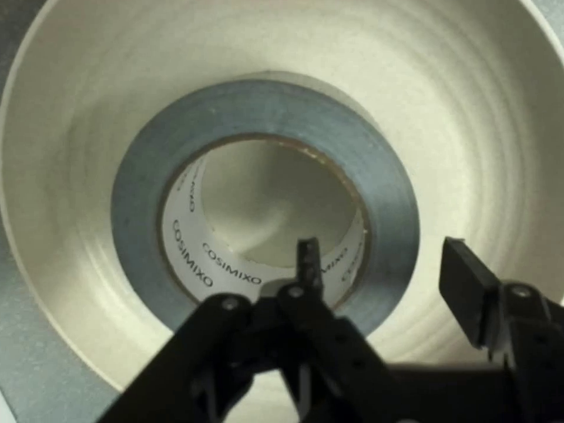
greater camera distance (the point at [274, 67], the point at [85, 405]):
the point at [85, 405]
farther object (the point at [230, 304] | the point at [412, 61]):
the point at [412, 61]
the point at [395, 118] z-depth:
19.7 cm
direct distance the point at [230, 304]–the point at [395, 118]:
12.5 cm
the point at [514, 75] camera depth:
17.5 cm
